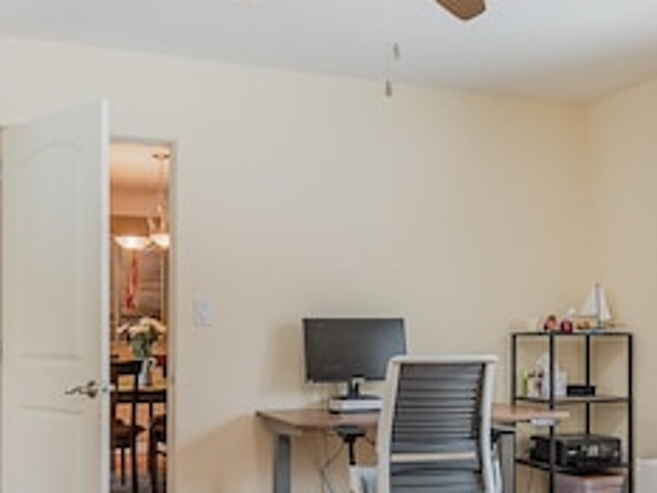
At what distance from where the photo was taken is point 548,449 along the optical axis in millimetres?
4074

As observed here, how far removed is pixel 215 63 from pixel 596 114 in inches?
87.3

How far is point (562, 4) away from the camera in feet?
10.7

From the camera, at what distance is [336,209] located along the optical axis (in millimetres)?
4106

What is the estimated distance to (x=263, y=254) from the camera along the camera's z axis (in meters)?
3.93

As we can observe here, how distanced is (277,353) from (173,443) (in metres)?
0.67

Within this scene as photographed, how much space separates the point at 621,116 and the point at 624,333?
1.20 m

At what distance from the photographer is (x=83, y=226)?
3.15 metres

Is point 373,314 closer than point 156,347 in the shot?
Yes

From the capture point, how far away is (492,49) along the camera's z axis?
3.76m

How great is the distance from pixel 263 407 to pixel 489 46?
2.01 meters

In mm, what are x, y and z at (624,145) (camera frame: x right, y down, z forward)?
(1623, -538, 4421)

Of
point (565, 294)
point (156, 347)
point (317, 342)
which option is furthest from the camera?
point (156, 347)

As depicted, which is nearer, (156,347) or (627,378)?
(627,378)

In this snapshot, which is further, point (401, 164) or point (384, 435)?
point (401, 164)

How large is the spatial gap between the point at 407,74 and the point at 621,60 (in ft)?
3.40

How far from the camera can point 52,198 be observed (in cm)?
330

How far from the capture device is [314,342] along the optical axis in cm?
382

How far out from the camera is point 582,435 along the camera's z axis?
13.8 feet

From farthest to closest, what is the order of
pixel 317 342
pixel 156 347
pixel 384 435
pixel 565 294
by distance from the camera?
pixel 156 347 → pixel 565 294 → pixel 317 342 → pixel 384 435

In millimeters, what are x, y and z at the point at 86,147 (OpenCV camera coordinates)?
(-962, -378, 3184)

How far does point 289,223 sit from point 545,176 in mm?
1577

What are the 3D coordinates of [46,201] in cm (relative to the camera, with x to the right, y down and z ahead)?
(-118, -18, 333)
